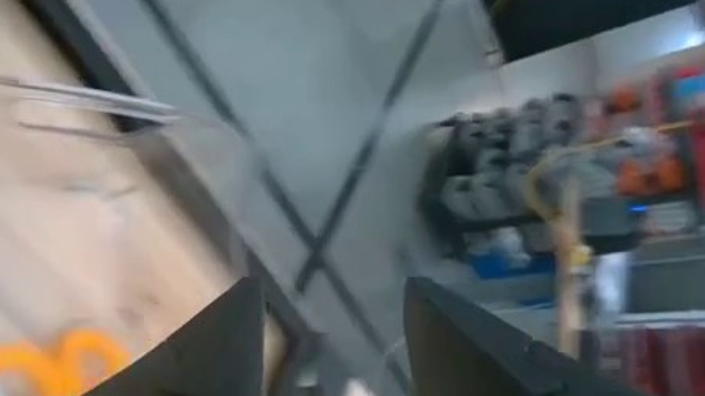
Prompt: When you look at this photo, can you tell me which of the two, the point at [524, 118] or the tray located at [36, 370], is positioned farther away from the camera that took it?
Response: the point at [524, 118]

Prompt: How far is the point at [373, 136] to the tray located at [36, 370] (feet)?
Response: 7.8 feet

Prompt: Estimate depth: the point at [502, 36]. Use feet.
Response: 14.8 feet

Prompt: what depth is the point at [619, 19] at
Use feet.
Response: 13.6 feet

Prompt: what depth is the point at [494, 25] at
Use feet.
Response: 14.8 feet

